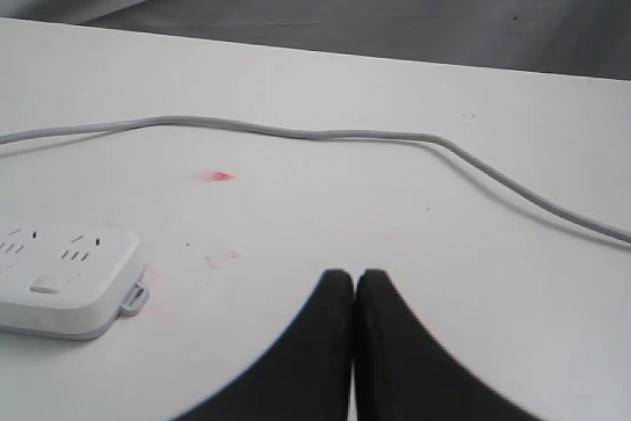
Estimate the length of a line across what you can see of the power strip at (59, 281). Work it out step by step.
True size ≈ 7.2 cm
Endpoints: (54, 337), (65, 224)
Apparent size = sqrt((65 - 54)^2 + (337 - 224)^2) = 114 px
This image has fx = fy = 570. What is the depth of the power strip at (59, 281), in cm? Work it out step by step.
Depth = focal length * true size / apparent size = 570 * 7.2 / 114 = 36.0 cm
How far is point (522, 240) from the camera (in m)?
0.422
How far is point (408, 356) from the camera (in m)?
0.082
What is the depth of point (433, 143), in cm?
53.3
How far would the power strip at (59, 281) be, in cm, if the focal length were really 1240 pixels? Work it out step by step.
Depth = focal length * true size / apparent size = 1240 * 7.2 / 114 = 78.3 cm
